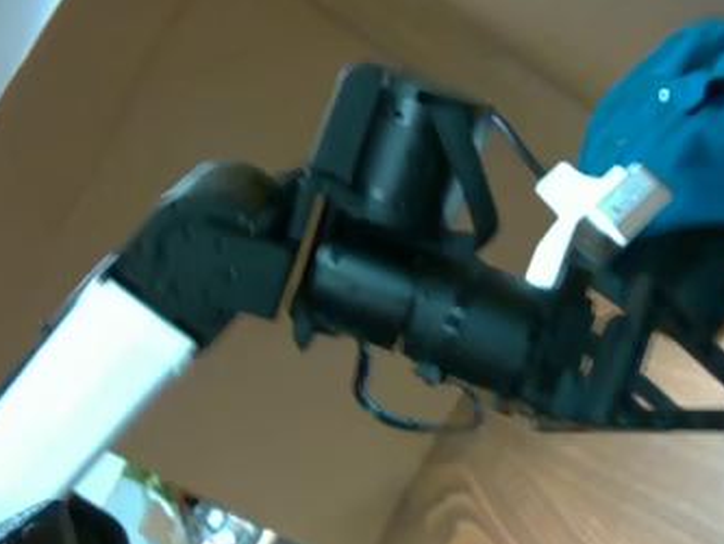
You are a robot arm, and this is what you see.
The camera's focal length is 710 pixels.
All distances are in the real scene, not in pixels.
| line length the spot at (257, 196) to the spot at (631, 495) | 452 mm |
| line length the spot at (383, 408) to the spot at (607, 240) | 748 mm |
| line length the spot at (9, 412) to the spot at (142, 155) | 656 mm |
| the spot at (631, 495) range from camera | 592 mm |
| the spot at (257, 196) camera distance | 321 mm |
